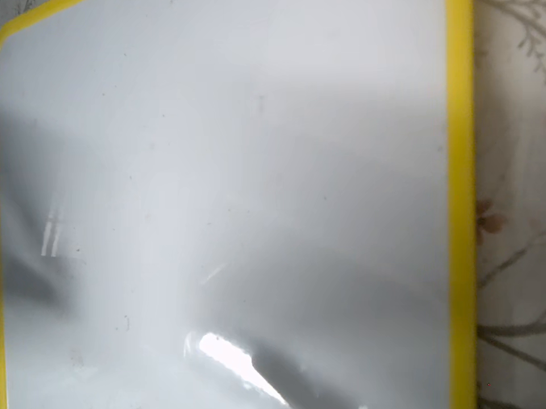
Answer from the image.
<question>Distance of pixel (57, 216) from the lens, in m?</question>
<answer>approx. 0.192m</answer>
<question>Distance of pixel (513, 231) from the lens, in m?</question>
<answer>approx. 0.089m</answer>
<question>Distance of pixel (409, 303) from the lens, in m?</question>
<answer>approx. 0.099m</answer>
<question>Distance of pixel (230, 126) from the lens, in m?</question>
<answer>approx. 0.128m</answer>
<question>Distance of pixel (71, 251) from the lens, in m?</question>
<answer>approx. 0.182m</answer>
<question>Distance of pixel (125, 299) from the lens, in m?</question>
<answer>approx. 0.158m</answer>
